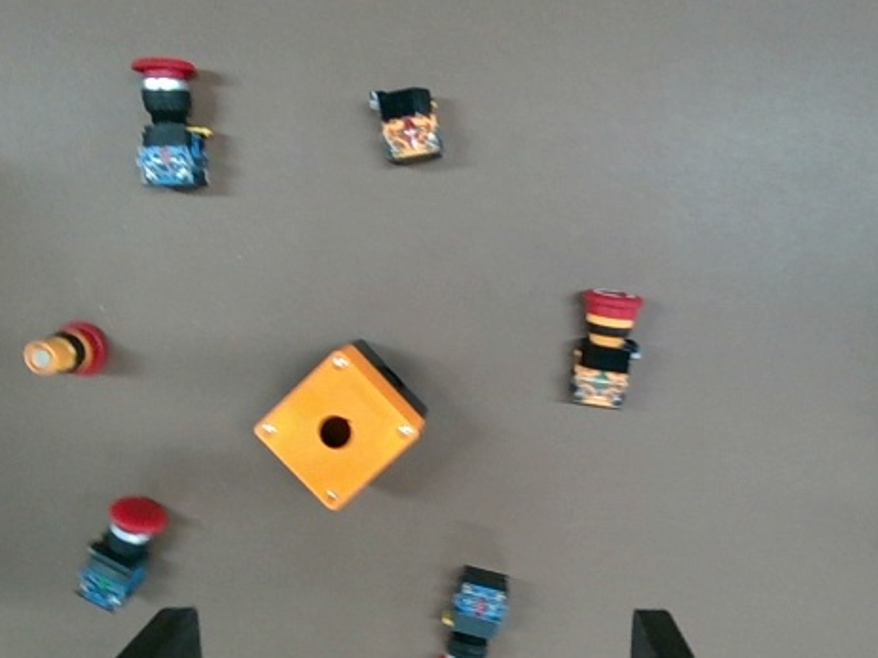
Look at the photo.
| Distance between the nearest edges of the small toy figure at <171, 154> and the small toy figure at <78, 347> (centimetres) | 11.2 cm |
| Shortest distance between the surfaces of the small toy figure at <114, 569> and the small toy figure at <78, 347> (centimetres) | 9.0 cm |
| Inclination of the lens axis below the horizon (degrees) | 81 degrees |
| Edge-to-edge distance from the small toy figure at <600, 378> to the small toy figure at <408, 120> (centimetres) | 12.6 cm |
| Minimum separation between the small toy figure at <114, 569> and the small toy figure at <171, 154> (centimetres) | 21.9 cm |
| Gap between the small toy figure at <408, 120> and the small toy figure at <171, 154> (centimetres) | 10.9 cm |
